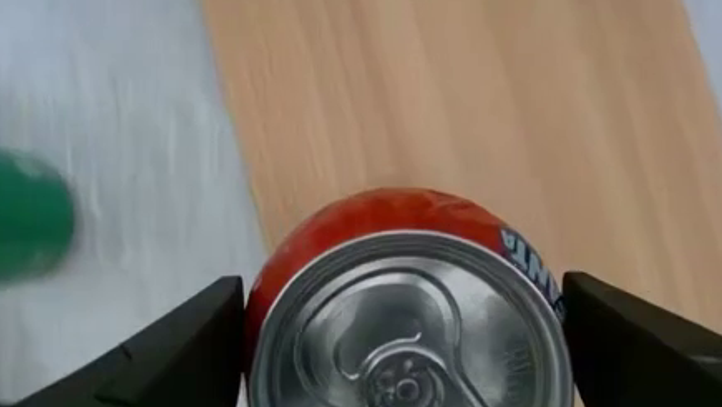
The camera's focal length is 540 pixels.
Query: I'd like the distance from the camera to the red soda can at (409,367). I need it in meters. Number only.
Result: 0.090
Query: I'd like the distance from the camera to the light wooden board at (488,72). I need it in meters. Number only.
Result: 0.233
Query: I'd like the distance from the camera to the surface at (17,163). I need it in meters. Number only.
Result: 0.234
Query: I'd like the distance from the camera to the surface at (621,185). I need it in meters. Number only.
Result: 0.226
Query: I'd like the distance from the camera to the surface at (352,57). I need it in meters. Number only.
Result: 0.235
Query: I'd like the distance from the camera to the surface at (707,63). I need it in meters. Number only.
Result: 0.273
